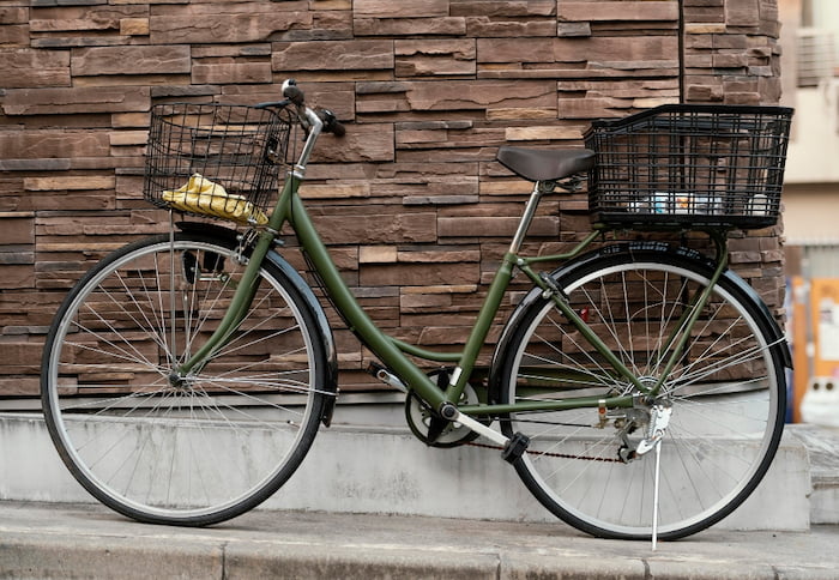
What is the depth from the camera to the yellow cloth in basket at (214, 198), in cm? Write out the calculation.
Edge pixels: (161, 194), (267, 217)
Physical size parallel to the image plane ≈ 39.0 cm
Size in pixels = √((267 − 161)² + (217 − 194)²) = 108 px
Focal length ≈ 1020 px
Distance from the camera = focal length × physical size ÷ size in pixels = 1020 × 39.0 ÷ 108 = 368.3 cm
